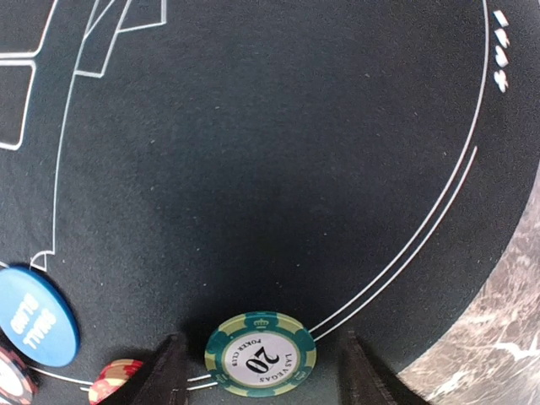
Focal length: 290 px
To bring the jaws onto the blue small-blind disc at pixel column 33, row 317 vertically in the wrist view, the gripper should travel 0.7 centimeters up.
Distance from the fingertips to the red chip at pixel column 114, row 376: 5.8 centimeters.
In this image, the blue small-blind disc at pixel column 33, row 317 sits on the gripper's left.
